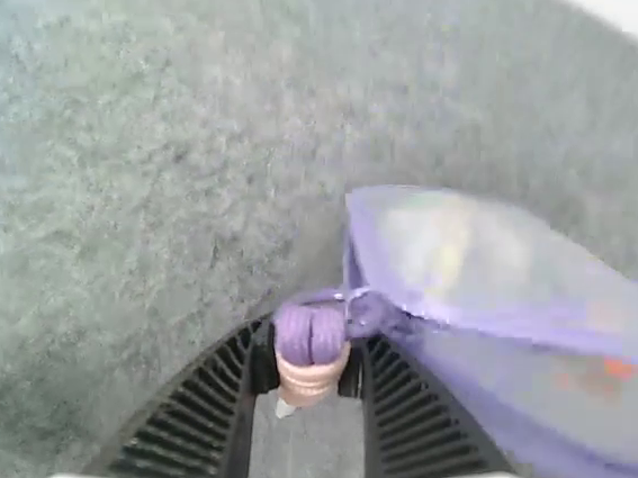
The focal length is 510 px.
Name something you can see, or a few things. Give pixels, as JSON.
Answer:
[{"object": "pouch", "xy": [502, 280]}]

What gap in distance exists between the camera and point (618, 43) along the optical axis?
0.41 metres

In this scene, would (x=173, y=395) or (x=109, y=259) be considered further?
(x=109, y=259)

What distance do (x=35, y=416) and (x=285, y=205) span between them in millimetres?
175

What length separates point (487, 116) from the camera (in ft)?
1.20

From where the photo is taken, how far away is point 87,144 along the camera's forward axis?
332 millimetres

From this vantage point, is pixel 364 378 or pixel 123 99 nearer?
pixel 364 378

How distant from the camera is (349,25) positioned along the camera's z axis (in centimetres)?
39.5

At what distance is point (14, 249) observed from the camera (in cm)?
29.8

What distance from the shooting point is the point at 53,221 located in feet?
1.01

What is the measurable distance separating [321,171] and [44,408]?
20.4 cm

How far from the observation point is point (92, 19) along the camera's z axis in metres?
0.38

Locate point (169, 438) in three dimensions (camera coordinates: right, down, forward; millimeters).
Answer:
(-25, 33, 86)

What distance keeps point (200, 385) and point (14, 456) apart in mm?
211

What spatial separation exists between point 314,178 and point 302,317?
0.23 meters

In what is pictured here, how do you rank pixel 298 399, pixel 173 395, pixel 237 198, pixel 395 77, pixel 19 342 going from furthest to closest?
pixel 395 77 > pixel 237 198 > pixel 19 342 > pixel 298 399 > pixel 173 395

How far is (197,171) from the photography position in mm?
328

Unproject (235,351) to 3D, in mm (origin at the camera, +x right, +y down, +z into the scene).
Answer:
(-19, 26, 117)
